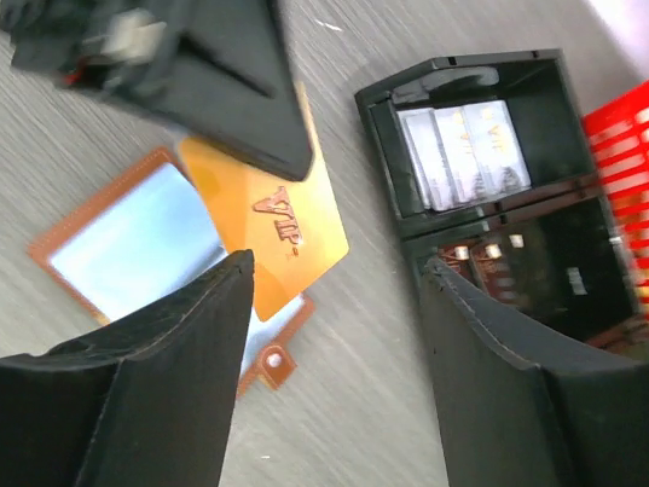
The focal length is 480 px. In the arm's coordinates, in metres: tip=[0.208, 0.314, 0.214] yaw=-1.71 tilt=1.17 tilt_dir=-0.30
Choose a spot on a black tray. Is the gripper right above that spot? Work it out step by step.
Black tray: at (457, 71)
Spot straight below the gripper: (293, 282)
Gap right in the picture ≈ 0.144 m
Gap up in the picture ≈ 0.174 m
Picture right, in the arm's axes = (cos(yaw), sin(yaw)) = (cos(-1.71), sin(-1.71)) = (-0.139, -0.990)
Picture up, in the arm's axes = (-sin(yaw), cos(yaw)) = (0.990, -0.139)
Move = gap right * picture right + gap up * picture up = 0.144 * (-0.139, -0.990) + 0.174 * (0.990, -0.139) = (0.152, -0.167) m
New position = tip + move = (0.208, 0.314) + (0.152, -0.167) = (0.360, 0.147) m
Distance to move = sqrt(0.152^2 + (-0.167)^2) = 0.226 m
Lined up (within 0.02 m)? 0.226 >= 0.02, so no
